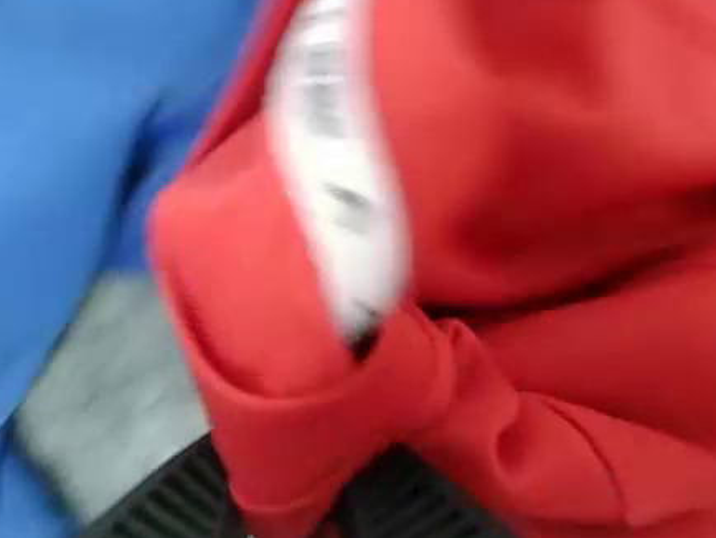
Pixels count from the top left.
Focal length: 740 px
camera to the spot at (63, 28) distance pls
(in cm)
About 16.5 cm.
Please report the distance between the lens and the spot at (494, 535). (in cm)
About 9.5 cm from the camera.
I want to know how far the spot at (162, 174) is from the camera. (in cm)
Close to 17.7 cm.
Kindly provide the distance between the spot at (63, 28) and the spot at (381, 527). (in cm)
Straight line: 12.8 cm.
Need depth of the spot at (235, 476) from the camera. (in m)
About 0.109 m.
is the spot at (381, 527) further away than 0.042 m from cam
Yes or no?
Yes
